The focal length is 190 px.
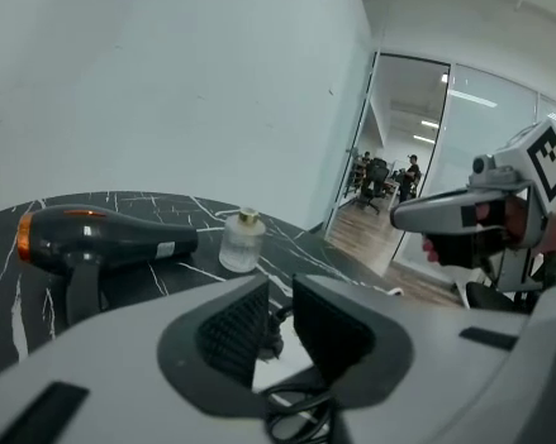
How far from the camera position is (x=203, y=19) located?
0.35 m

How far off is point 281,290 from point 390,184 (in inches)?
160.75

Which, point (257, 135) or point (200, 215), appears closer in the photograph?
point (200, 215)

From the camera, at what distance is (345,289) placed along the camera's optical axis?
97 millimetres

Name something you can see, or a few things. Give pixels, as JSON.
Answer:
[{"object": "black plug", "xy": [269, 339]}]

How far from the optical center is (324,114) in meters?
1.20

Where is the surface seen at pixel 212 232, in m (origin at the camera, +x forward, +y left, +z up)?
(0.396, 0.139, -0.024)

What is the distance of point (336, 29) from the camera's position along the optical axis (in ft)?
2.77

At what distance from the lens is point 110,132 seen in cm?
34.9

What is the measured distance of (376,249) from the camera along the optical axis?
233.4 cm

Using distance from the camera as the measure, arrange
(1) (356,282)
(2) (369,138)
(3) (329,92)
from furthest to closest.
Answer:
1. (2) (369,138)
2. (3) (329,92)
3. (1) (356,282)

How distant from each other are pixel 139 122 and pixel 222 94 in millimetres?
299

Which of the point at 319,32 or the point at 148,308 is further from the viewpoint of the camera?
the point at 319,32

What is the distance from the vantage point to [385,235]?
2.80 metres

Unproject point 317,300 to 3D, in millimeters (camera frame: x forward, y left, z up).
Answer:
(97, -20, -41)

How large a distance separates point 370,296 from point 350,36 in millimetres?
1802

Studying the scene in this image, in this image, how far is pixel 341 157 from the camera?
1.84 meters

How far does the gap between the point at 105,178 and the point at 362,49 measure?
2134 mm
